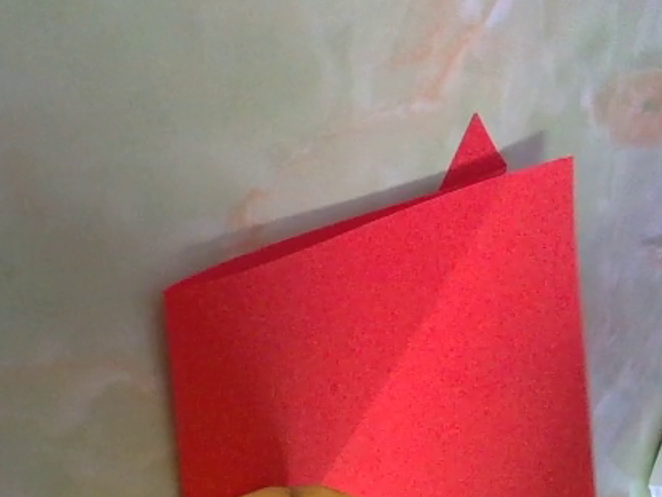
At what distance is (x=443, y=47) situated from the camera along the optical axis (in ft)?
0.34

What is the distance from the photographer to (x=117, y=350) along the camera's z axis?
0.219 ft

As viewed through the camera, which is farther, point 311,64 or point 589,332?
point 589,332

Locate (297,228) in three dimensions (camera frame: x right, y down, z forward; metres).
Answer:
(-0.005, -0.003, 0.085)

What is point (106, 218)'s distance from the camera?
6.3 centimetres

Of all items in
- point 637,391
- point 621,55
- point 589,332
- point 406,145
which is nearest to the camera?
point 406,145

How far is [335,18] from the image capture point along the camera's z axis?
0.274ft

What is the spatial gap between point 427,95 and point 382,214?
0.02 m

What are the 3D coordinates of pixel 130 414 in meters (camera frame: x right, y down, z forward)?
(-0.023, 0.019, 0.070)

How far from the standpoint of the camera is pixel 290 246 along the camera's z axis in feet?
0.27

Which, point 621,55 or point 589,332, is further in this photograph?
point 589,332

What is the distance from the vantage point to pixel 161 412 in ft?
0.24

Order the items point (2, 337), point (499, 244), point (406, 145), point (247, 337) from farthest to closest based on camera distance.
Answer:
point (499, 244), point (406, 145), point (247, 337), point (2, 337)

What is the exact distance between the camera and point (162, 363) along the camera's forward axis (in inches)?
2.82

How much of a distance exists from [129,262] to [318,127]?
3.2cm

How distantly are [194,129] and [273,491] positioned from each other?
0.161ft

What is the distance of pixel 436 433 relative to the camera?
0.12m

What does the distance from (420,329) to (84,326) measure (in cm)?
6.1

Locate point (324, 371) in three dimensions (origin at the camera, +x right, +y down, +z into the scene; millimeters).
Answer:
(-1, 18, 91)

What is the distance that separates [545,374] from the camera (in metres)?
0.15

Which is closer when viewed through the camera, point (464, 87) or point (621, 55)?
point (464, 87)

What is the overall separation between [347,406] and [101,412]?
4.1 cm

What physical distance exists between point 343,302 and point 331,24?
0.123ft
